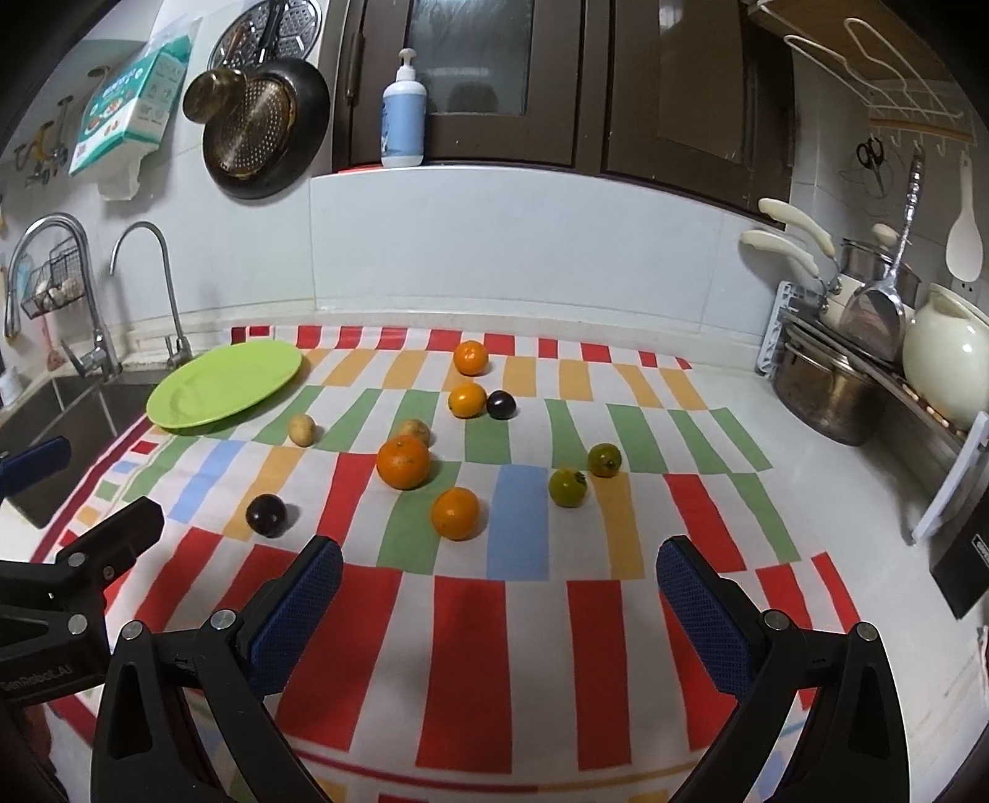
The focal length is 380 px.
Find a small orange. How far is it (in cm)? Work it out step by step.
Location: (455, 514)
Edge pixels: (449, 538), (461, 487)
Size in the image = √((461 − 449)² + (538 − 487)²) = 52 px
True size ≈ 3.4 cm
Depth = focal length × true size / size in the image = 380 × 3.4 / 52 = 24.8 cm
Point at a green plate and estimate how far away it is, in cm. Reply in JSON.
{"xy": [228, 380], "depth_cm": 39.3}
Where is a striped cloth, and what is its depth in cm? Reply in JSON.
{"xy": [517, 662], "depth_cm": 17.2}
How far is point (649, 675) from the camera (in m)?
0.162
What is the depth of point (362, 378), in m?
0.422
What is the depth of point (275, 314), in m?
0.501
